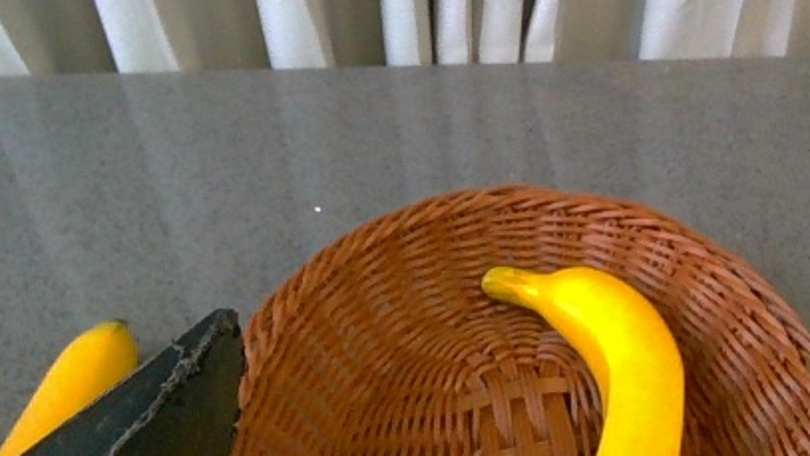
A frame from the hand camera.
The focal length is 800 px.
Lining up with the long curved banana at 100,357 — what's the left/right and up/down move for the gripper? Use millimeters. -> 193 mm to the left / 188 mm down
How much more must the gripper move forward for its fingers to be level with the long curved banana at 100,357? Use millimeters. -> 188 mm
